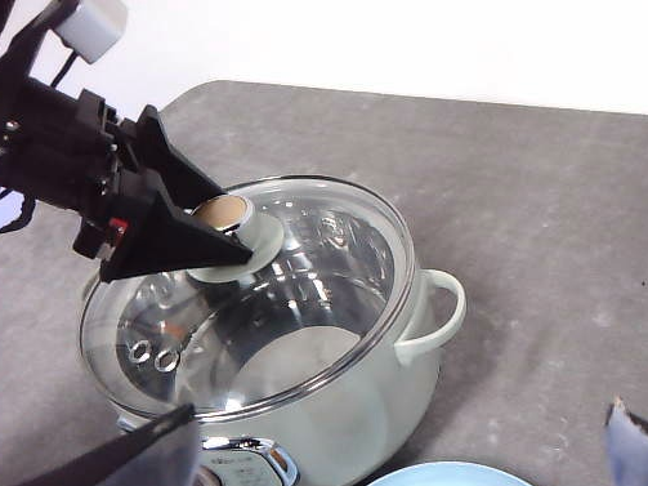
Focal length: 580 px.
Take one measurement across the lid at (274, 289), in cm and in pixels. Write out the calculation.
Physical size: about 22.6 cm
Edges: (114, 401), (391, 208)
Size in the image = sqrt((391 - 114)^2 + (401 - 208)^2) = 338 px
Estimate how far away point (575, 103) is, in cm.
74.6
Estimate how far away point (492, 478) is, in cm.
40.5
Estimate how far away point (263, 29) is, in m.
0.879
